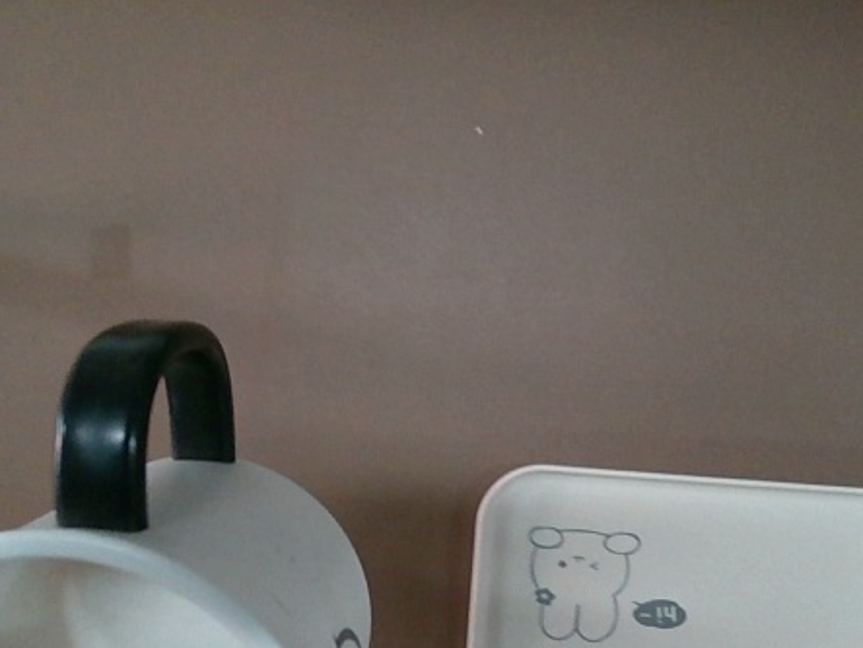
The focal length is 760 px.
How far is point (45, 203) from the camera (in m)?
0.424
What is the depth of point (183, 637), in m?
0.194
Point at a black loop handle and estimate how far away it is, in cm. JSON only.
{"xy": [125, 359], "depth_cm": 12.5}
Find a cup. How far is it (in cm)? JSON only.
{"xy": [142, 629], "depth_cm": 19.1}
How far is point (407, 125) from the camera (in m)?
0.404
